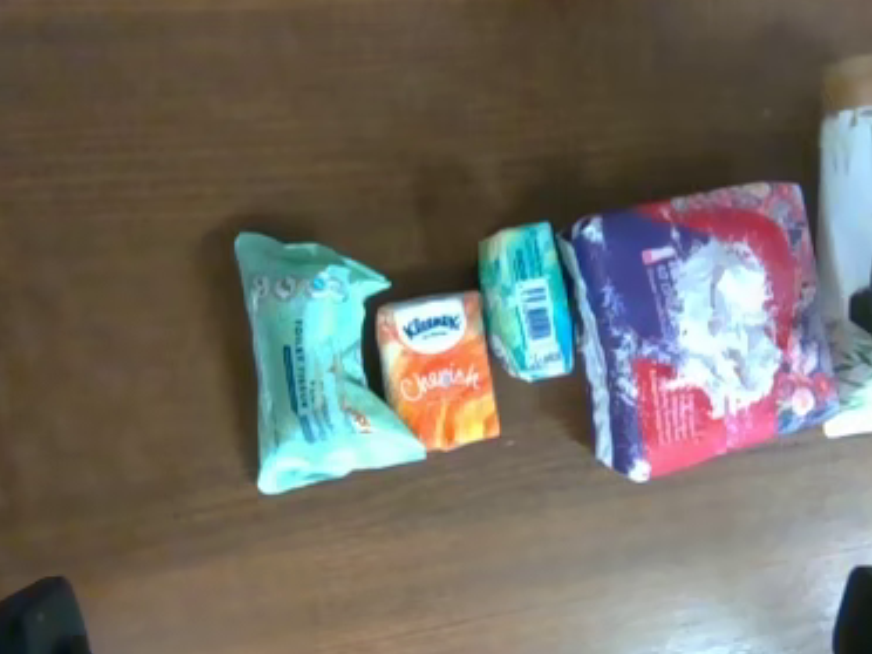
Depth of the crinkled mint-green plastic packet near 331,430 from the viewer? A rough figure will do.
355 mm
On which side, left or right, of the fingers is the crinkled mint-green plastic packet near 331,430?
left
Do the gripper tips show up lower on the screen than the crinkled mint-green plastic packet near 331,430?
yes
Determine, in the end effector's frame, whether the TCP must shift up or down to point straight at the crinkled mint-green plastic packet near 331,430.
down
